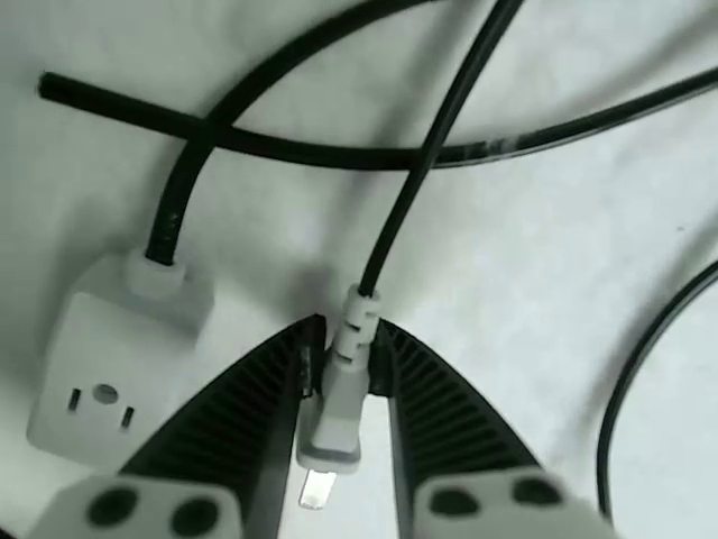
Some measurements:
closer to camera: the spot at pixel (675, 217) or the spot at pixel (619, 451)?
Answer: spot at pixel (675, 217)
closer to camera: the spot at pixel (71, 264) or the spot at pixel (224, 410)?
Answer: spot at pixel (224, 410)
Please report the distance between the lens and the spot at pixel (22, 83). Give it in mm. Digits only.
Answer: 102
Camera-to-plug at pixel (333, 410) range? Give it in mm. Digits only.
Answer: 114
how far between the spot at pixel (675, 217) and the spot at pixel (238, 101)
Give it in mm. Digits only.
Answer: 96
Let me know the depth of the socket at pixel (113, 349). Give it in mm. Digits only.
Answer: 108
